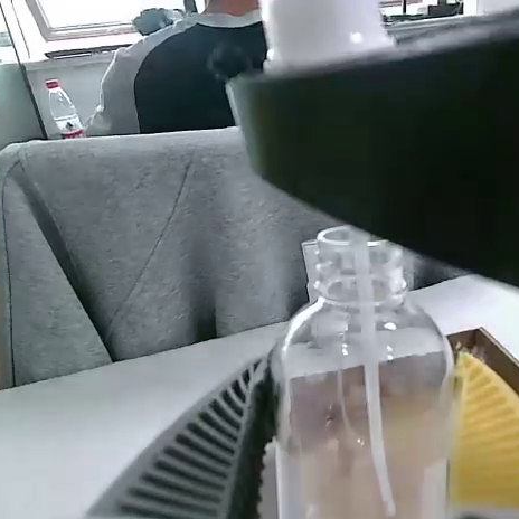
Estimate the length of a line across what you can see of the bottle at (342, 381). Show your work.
Actual span ≈ 4.1 cm
Opposite edges: (274, 381), (453, 381)
Apparent span = 453 - 274 = 179 px
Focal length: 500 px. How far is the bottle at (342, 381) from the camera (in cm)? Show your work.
Distance from the camera = focal length × actual span / apparent span = 500 × 4.1 / 179 = 11.5 cm
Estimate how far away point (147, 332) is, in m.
0.546
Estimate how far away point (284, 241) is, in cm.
52.6
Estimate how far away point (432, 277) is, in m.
0.610
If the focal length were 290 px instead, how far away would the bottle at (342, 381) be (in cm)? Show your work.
Distance from the camera = focal length × actual span / apparent span = 290 × 4.1 / 179 = 6.6 cm
